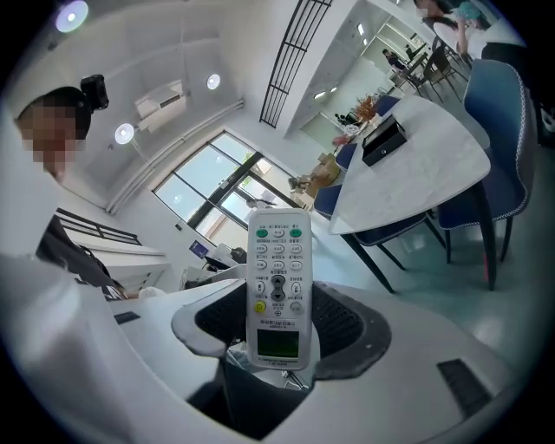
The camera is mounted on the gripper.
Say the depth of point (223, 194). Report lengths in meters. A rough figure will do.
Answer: 3.8
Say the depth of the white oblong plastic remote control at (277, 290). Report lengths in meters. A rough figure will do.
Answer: 0.1
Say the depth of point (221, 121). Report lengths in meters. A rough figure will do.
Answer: 4.2
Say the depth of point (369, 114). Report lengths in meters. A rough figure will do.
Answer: 0.7
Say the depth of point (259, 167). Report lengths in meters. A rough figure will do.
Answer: 4.4
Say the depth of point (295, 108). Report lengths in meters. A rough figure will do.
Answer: 3.6
